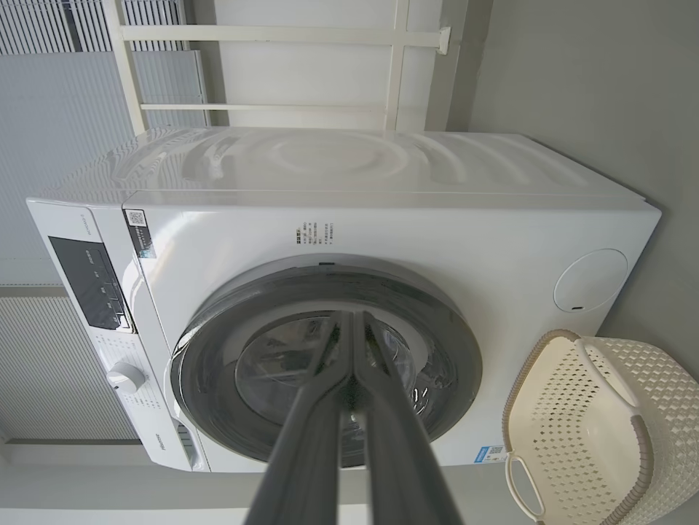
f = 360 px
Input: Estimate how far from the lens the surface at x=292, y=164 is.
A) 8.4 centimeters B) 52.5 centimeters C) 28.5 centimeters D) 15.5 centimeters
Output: B
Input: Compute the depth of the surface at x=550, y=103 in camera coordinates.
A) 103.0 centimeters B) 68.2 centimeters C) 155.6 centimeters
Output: B
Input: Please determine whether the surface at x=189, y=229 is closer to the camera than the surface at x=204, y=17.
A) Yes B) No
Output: A
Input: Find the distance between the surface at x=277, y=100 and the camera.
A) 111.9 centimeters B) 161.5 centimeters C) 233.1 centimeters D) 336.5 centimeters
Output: A
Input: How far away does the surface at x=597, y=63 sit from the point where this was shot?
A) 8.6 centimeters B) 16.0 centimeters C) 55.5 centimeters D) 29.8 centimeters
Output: C
